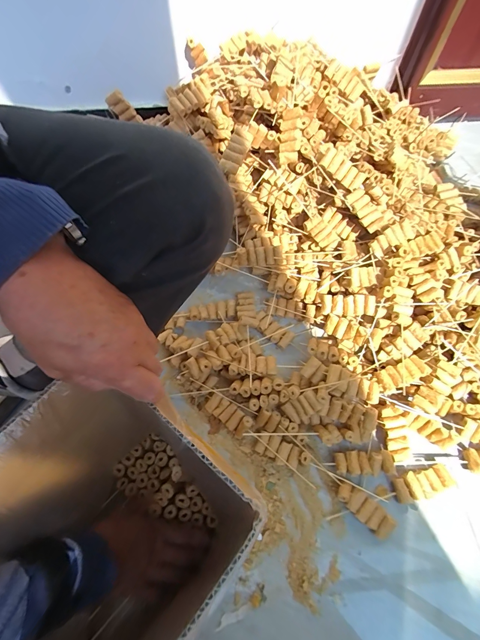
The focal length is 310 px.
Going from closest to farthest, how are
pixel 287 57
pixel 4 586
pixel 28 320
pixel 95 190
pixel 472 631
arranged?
pixel 28 320 < pixel 95 190 < pixel 4 586 < pixel 472 631 < pixel 287 57

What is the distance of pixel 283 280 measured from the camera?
2.056ft

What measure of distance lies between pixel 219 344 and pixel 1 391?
1.197 ft

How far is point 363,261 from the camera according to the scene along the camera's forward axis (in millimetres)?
616

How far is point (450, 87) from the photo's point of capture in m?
0.945

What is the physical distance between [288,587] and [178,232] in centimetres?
52.6

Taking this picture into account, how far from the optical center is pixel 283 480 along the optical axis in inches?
20.37

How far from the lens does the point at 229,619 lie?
44.3 cm

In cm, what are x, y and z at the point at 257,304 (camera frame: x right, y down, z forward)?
(3.8, -3.4, 66.9)

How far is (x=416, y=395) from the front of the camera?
21.59 inches

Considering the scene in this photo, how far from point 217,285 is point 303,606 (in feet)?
1.901

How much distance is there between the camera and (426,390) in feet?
1.777

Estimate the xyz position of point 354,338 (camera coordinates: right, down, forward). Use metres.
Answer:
(0.213, 0.035, 0.577)

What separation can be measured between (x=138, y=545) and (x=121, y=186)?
1.293ft

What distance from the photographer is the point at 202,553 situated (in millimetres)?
427

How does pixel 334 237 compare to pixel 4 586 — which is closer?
pixel 4 586

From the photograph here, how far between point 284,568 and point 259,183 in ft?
2.405

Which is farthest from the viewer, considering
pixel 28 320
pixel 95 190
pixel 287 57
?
pixel 287 57

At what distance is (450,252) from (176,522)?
67.5 centimetres

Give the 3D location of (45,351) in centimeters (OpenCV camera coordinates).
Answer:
(-12.7, 2.1, 20.3)

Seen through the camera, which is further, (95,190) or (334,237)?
(334,237)

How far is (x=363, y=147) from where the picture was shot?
658 millimetres

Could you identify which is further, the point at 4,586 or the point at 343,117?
the point at 343,117
